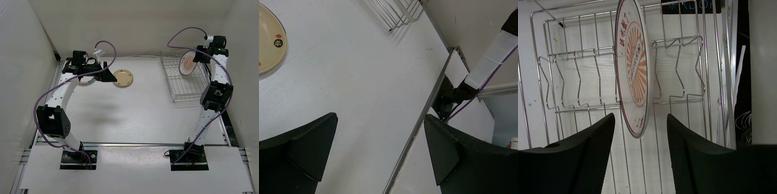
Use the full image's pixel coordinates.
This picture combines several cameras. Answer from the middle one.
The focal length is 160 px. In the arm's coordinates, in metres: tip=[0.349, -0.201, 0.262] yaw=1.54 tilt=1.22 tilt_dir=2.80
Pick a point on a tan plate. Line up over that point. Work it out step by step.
Tan plate: pixel (269, 40)
Going straight down, the gripper lands at: (310, 126)
Offset right in the image ~ -0.095 m
Offset up in the image ~ 0.164 m
Image right, in the arm's axes = (cos(yaw), sin(yaw)) = (cos(1.54), sin(1.54)) = (0.031, 1.000)
Image up, in the arm's axes = (-sin(yaw), cos(yaw)) = (-1.000, 0.031)
Move = offset right * image right + offset up * image up = -0.095 * (0.031, 1.000) + 0.164 * (-1.000, 0.031) = (-0.167, -0.090) m
New position = tip + move = (0.349, -0.201) + (-0.167, -0.090) = (0.182, -0.291) m
Distance to move = sqrt((-0.167)**2 + (-0.090)**2) = 0.190 m
Lined up before moving (within 0.02 m)? 0.190 >= 0.02, so no
